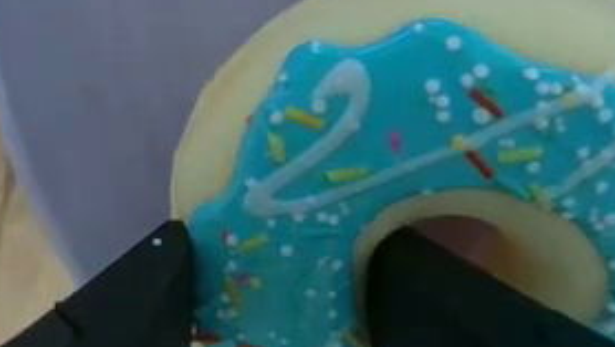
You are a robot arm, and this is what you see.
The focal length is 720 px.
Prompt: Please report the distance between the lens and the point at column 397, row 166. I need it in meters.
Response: 0.089 m

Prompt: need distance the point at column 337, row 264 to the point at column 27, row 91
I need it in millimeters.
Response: 53 mm

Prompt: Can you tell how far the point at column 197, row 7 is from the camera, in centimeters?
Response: 11.6 cm

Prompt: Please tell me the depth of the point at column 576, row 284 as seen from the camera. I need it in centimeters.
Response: 9.7 cm

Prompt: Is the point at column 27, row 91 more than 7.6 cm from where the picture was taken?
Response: yes

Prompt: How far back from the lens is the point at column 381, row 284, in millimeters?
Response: 97 mm

